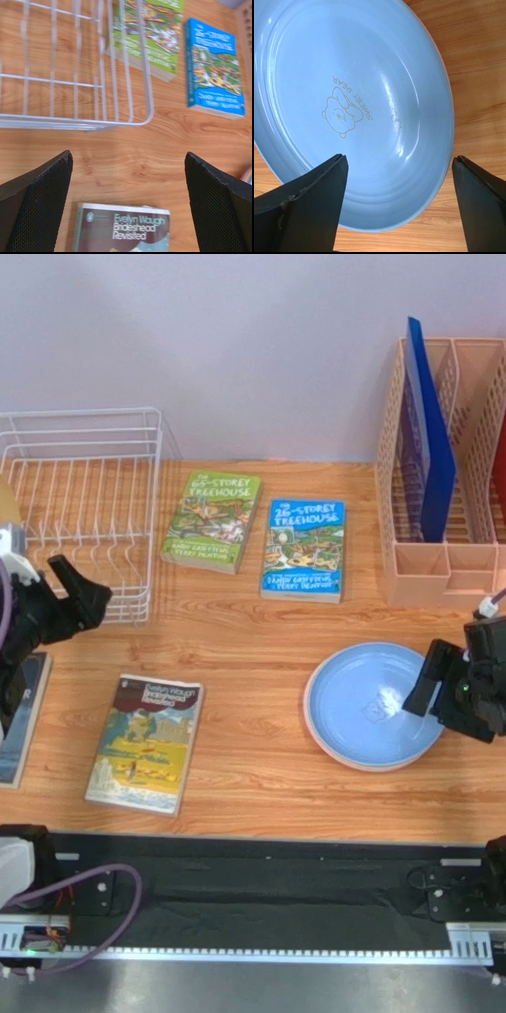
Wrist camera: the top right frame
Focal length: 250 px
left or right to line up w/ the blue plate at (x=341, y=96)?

left

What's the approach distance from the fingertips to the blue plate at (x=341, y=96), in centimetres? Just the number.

6.3

